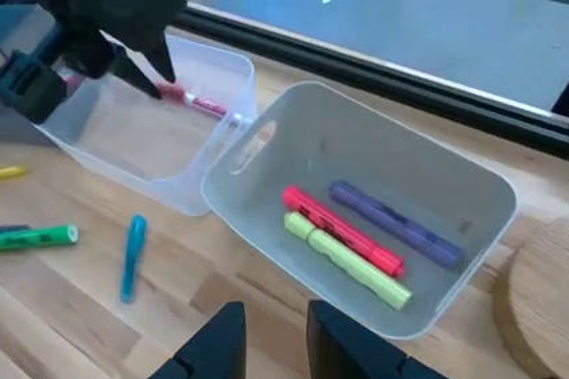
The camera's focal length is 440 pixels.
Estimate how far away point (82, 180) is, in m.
0.473
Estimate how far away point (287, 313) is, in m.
0.365
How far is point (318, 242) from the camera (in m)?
0.366
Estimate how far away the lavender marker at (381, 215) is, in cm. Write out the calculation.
Real size ≈ 12.1 cm
Edges: (330, 185), (460, 263)
Size in pixels = √((460 - 330)² + (263 - 185)²) = 152 px
Depth = focal length · real size / size in pixels = 440 · 12.1 / 152 = 35.0 cm
